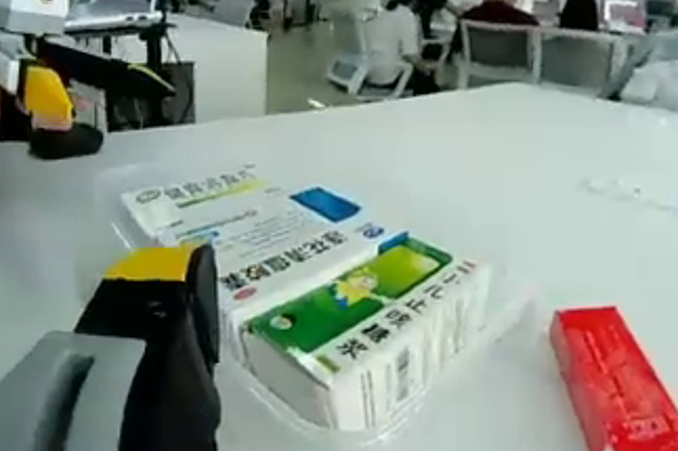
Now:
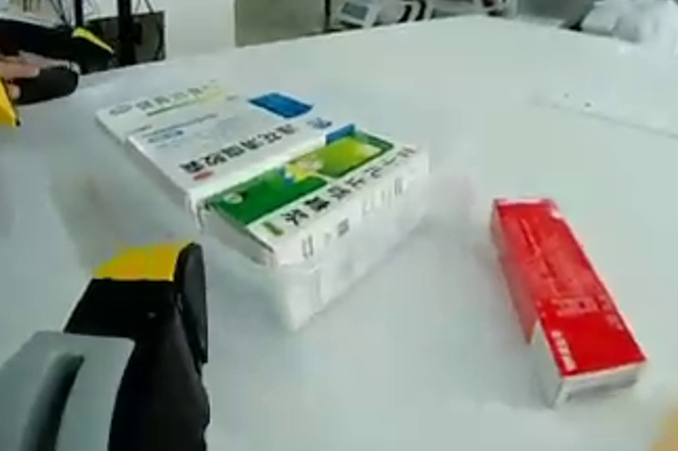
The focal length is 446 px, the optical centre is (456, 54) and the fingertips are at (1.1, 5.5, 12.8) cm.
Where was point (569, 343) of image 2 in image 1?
out of view
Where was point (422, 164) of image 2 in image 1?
[484, 281]
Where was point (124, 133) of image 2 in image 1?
[154, 228]
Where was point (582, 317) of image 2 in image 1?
[653, 439]
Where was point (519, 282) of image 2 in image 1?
[585, 401]
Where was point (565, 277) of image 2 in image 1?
[634, 396]
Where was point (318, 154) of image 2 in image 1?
[370, 267]
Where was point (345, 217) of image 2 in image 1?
[405, 346]
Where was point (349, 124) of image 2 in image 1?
[402, 232]
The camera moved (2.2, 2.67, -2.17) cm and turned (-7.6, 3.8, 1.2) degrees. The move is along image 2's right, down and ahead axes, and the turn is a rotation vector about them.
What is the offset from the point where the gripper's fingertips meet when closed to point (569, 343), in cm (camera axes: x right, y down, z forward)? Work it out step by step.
Match in image 1: out of view, so can't triangulate
Estimated depth ≈ 15.3 cm
Right of the camera ≈ 4.7 cm
Down from the camera ≈ 12.1 cm
Offset = (right, down, depth) - fingertips = (4.7, 12.1, 15.3) - (1.1, 5.5, 12.8) = (3.6, 6.6, 2.5) cm
Is that point where the fingertips would close? no
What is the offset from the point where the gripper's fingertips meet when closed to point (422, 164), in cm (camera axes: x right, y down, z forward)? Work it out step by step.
Match in image 1: (484, 281)
Lens distortion: too large to triangulate
Estimated depth ≈ 25.2 cm
Right of the camera ≈ -2.0 cm
Down from the camera ≈ 6.4 cm
Offset = (right, down, depth) - fingertips = (-2.0, 6.4, 25.2) - (1.1, 5.5, 12.8) = (-3.1, 0.9, 12.4) cm
Is that point where the fingertips would close? no
